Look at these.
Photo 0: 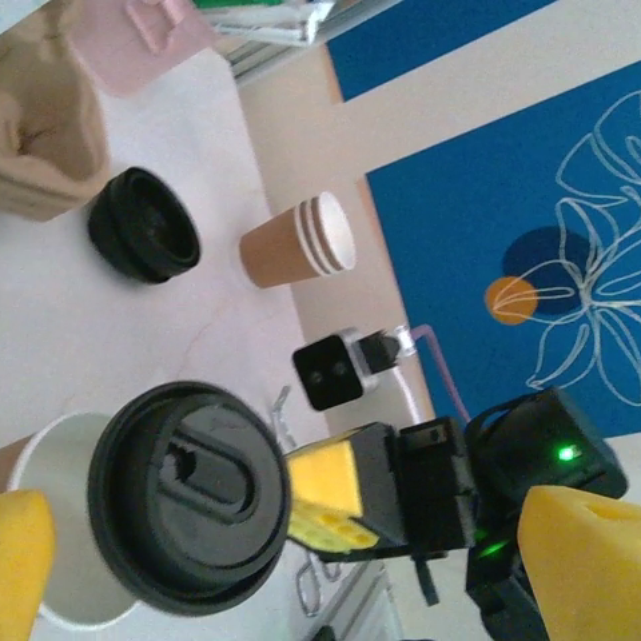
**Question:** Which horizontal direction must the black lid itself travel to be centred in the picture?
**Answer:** right

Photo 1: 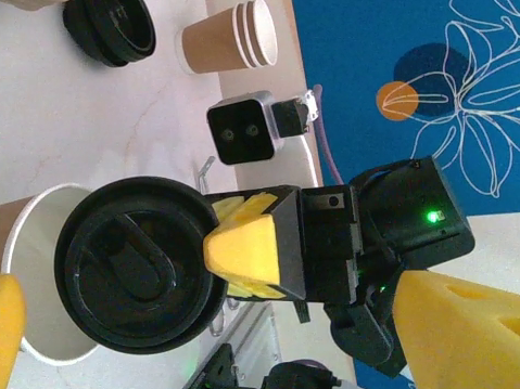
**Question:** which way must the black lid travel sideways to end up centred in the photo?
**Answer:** right

